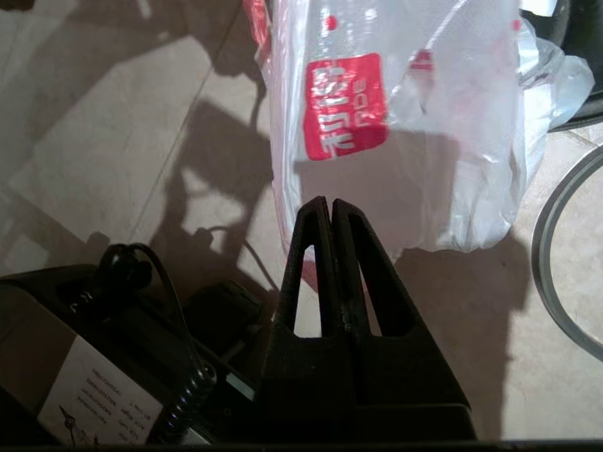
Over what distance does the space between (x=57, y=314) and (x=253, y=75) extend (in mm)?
342

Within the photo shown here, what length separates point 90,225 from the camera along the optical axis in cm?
59.4

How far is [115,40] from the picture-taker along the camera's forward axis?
545mm

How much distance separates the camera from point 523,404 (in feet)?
1.476

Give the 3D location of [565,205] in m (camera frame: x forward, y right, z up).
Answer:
(0.416, 0.272, 0.021)

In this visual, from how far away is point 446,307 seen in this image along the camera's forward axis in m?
0.461

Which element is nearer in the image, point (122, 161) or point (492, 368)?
point (492, 368)

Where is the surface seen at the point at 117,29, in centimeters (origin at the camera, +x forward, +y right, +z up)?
(54.3, -24.9, 26.5)

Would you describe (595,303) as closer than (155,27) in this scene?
Yes

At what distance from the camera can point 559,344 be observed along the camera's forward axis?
432 mm

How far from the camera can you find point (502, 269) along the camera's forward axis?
17.33 inches

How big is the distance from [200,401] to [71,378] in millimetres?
107

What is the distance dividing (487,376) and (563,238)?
17.3 centimetres

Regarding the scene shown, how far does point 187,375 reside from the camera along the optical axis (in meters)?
0.263

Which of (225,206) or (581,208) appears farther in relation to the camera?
(225,206)

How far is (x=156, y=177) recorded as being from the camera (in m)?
0.552

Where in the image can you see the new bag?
(397, 132)

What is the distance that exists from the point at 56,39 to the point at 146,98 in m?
0.173
